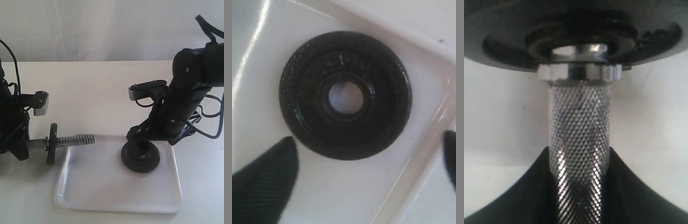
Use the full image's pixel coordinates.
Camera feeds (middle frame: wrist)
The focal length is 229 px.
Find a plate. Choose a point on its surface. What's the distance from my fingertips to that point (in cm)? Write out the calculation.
Where the fingertips would meet: pixel (365, 163), depth ≈ 12.0 cm
Plate: pixel (381, 70), depth ≈ 15.4 cm
Forward = object depth − fingertip depth = 15.4 − 12.0 = 3.4 cm
Right of the fingertips ≈ 1.0 cm
Down from the fingertips ≈ -5.3 cm
Total distance = √(forward² + right² + down²) = √(3.4² + 1.0² + (-5.3)²) = 6.4 cm
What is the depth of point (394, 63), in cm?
15.2
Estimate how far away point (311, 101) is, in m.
0.161
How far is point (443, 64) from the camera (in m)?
0.155
